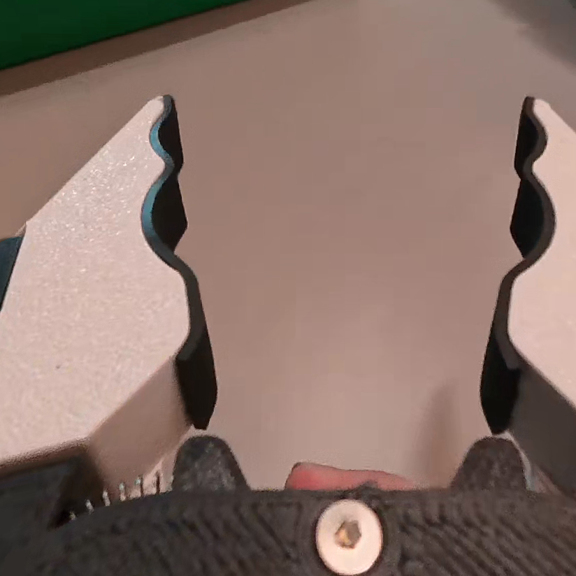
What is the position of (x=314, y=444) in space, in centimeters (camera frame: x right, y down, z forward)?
(1.0, 4.6, 19.9)

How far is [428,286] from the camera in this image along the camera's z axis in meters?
0.23

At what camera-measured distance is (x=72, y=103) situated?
0.944ft

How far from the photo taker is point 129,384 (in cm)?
7.3

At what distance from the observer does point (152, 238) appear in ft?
0.30

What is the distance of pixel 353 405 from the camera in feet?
0.67

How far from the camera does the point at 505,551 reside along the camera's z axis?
54 mm

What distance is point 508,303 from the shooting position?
7.7 centimetres

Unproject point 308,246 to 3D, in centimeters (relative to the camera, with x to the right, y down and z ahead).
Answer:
(1.0, -2.0, 23.9)

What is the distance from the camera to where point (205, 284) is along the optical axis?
23.0 cm

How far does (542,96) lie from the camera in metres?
0.29

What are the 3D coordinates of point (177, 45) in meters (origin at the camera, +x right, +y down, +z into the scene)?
(-0.065, -0.144, 0.315)
